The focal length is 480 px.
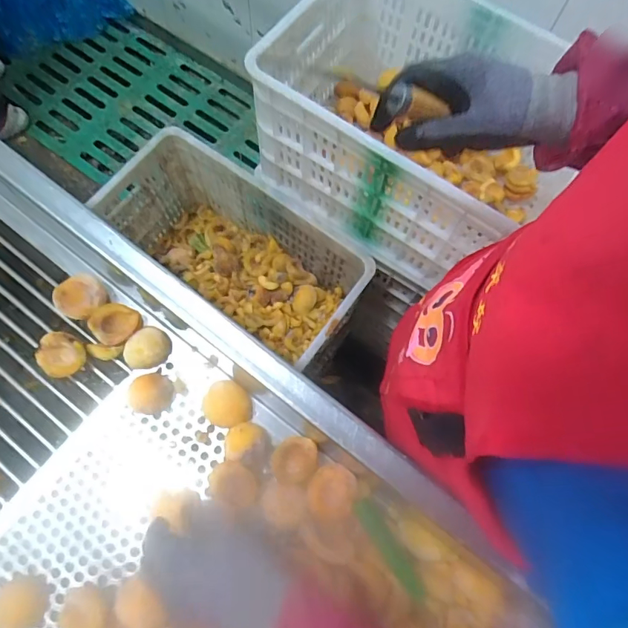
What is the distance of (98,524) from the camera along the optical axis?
20.84 inches

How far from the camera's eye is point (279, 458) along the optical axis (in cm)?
53.7

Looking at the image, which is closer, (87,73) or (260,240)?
(260,240)

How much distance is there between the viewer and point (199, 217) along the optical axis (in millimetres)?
1272

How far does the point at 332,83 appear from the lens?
1.045 metres

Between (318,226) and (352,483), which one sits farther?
(318,226)

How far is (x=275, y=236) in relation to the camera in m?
1.124

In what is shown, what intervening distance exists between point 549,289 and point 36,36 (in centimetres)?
245.3

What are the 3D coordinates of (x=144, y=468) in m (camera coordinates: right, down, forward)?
(-0.197, 0.179, 0.553)

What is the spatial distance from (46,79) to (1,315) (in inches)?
70.42

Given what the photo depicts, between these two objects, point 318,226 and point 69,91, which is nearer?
point 318,226

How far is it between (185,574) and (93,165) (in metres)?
1.702

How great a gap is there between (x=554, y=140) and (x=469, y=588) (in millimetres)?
432

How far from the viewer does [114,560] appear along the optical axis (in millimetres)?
518

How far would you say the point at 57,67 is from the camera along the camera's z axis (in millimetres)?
2002

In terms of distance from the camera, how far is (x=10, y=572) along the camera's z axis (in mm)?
517

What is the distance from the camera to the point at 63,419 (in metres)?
0.576

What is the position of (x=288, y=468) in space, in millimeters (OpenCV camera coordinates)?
(-29, 172, 531)

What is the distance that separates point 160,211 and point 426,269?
26.70 inches

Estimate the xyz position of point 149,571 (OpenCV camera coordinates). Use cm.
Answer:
(-15.7, 24.6, 45.6)

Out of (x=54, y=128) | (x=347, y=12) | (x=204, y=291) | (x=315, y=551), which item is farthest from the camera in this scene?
(x=54, y=128)

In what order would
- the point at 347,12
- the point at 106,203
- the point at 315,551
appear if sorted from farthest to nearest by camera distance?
the point at 106,203 > the point at 347,12 > the point at 315,551

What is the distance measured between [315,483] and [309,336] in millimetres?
597
